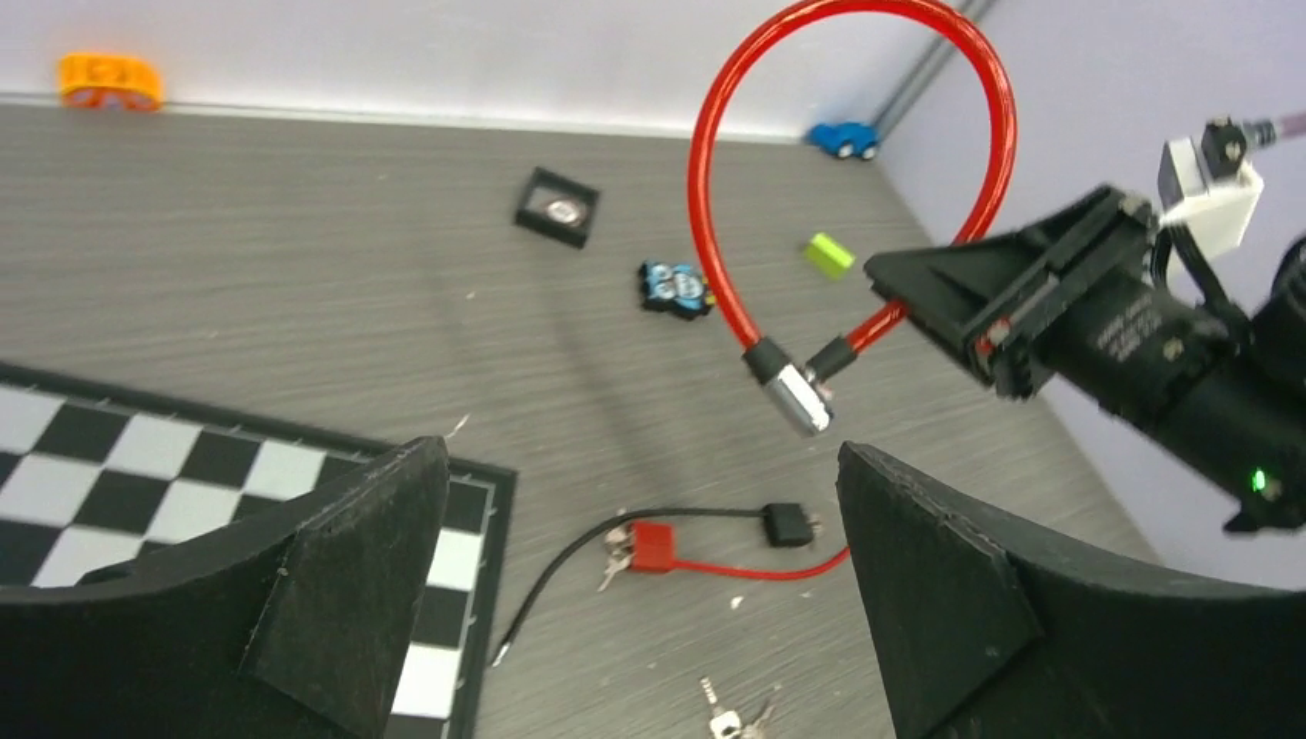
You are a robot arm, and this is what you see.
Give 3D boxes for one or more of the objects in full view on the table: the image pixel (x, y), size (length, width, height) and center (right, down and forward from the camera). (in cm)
blue toy car: [683, 291], [7.0, 5.3, 2.0], [2.1, -7.1, 63.0] cm
black square box: [550, 203], [7.0, 7.0, 1.6], [-9.1, -15.3, 63.6] cm

